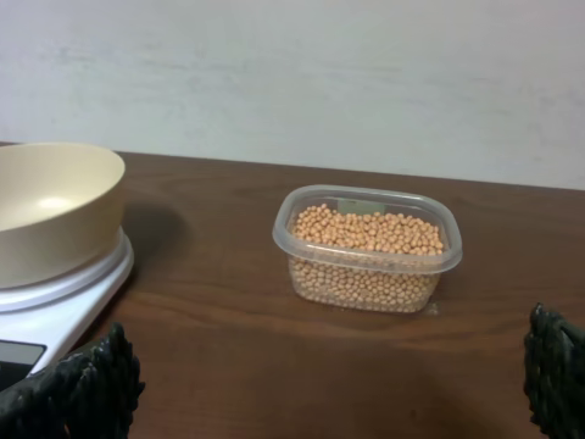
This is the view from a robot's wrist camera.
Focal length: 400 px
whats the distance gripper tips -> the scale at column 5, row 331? Distance is 0.297 meters.
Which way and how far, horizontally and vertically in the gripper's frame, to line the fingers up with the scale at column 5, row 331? The gripper should go 0.227 meters left and 0.120 meters down.
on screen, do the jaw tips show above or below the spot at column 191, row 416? In the photo, the jaw tips are above the spot at column 191, row 416.
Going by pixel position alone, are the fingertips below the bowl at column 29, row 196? Yes.
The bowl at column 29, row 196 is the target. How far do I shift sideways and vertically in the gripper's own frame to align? To line the gripper up with the bowl at column 29, row 196 in its own frame, it should move 0.285 meters left and 0.069 meters down.
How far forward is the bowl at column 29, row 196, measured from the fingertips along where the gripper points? About 0.281 meters, forward only.
